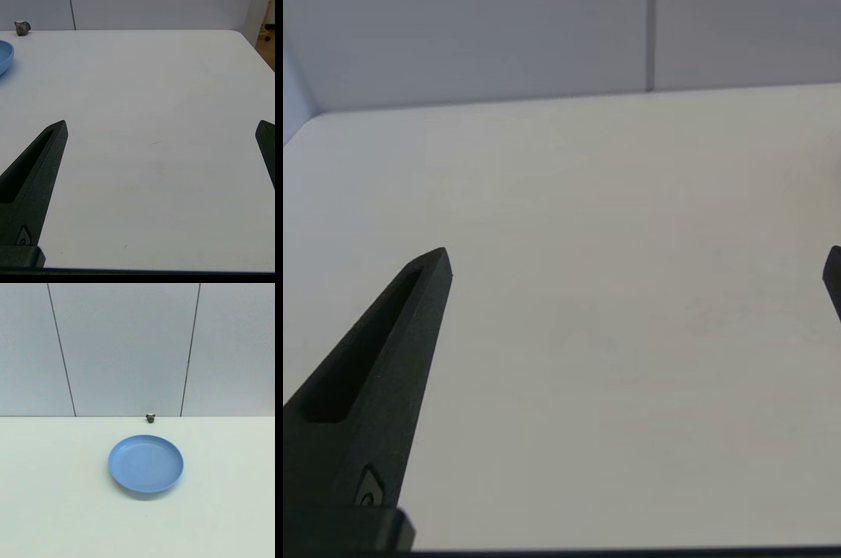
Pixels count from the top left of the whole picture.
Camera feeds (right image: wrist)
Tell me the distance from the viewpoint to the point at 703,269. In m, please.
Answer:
About 0.36 meters
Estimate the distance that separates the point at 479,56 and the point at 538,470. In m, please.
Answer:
About 0.49 meters
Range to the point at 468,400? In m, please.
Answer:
About 0.29 meters
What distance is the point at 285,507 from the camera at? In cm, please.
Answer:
About 6 centimeters
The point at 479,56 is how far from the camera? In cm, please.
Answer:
About 59 centimeters
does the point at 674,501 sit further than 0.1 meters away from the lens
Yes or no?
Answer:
Yes
